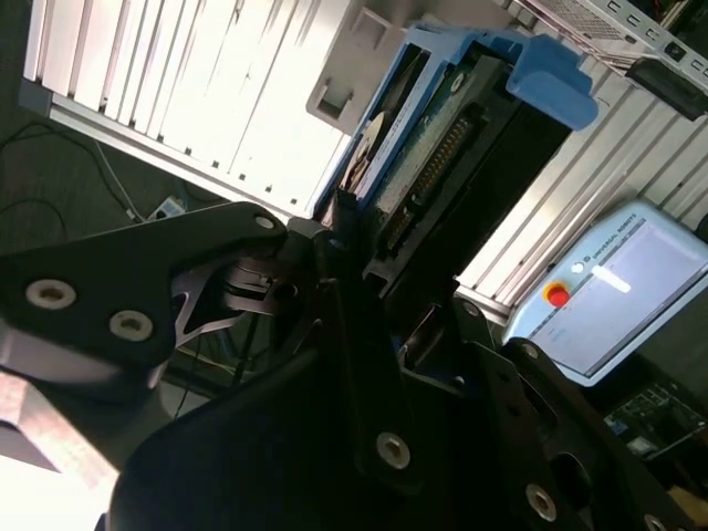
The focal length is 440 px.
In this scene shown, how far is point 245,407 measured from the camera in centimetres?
6.8

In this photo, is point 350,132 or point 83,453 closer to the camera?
point 83,453

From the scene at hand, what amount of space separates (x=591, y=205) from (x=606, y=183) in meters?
0.037

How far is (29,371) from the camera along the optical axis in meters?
0.064

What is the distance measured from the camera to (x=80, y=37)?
0.533m

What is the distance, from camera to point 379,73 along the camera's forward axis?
0.544m

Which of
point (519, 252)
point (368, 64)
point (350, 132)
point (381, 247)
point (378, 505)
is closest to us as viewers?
point (378, 505)

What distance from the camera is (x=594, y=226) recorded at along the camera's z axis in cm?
62.1

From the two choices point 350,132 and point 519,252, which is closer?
point 350,132

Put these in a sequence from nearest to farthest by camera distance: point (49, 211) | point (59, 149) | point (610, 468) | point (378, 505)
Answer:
point (378, 505)
point (610, 468)
point (59, 149)
point (49, 211)

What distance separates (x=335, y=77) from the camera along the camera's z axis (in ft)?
1.797

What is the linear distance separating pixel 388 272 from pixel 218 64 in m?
0.527

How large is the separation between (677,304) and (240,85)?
2.395 feet

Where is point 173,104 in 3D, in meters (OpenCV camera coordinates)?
(-0.235, -0.209, 0.573)

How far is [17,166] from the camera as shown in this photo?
57.94 inches

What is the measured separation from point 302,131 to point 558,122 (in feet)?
1.719

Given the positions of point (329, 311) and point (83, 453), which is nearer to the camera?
point (83, 453)

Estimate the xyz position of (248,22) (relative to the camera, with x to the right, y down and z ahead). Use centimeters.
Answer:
(-12.5, -29.0, 52.5)

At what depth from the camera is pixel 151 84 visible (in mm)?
560

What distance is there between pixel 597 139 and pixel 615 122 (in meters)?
0.029

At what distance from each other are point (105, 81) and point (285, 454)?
0.639 meters

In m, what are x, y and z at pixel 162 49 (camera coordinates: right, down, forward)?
(-0.235, -0.266, 0.539)

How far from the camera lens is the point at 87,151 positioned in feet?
4.747
